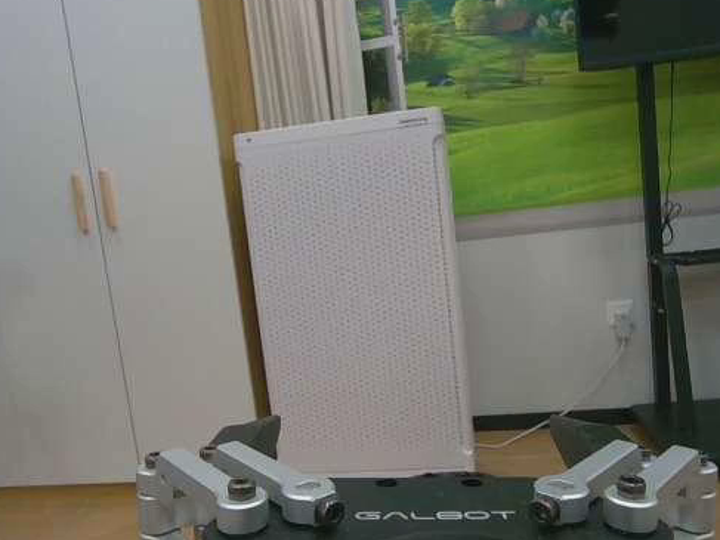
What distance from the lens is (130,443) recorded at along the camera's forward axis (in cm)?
177.5

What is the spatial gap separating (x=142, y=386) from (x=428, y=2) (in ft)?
5.010

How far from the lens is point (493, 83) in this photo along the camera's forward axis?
6.318ft

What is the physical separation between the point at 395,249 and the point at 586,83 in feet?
2.984

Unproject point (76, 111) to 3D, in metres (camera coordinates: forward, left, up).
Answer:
(1.686, 0.801, 0.447)

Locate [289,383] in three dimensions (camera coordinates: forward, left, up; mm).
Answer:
(1626, 198, -318)

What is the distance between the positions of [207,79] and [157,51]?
0.161 m

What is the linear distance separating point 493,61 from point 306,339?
3.616 ft

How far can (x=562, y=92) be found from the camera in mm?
1883

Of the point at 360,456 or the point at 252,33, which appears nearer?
the point at 360,456

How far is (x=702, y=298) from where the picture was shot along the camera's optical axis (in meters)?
1.855

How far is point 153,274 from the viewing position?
1697mm

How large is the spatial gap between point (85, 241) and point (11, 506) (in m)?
0.908

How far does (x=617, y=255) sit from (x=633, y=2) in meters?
0.764

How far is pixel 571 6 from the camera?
6.046 feet

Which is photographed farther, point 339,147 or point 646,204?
point 646,204

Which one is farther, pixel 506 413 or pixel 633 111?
pixel 506 413

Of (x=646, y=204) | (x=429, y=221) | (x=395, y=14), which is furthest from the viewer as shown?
(x=395, y=14)

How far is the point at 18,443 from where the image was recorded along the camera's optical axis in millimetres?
1853

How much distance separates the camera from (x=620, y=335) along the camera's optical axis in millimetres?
1897

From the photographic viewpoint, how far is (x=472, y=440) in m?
1.564

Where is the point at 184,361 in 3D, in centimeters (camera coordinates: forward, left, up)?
(170.9, 51.3, -26.8)

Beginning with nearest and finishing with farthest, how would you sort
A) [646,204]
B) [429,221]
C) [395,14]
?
[429,221] < [646,204] < [395,14]
